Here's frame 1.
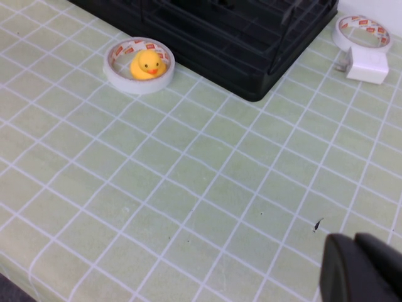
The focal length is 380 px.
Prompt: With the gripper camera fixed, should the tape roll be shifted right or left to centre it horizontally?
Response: right

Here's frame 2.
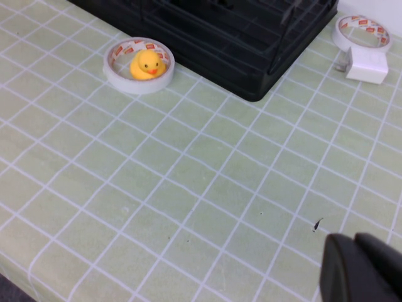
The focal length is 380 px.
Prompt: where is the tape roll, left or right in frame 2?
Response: left

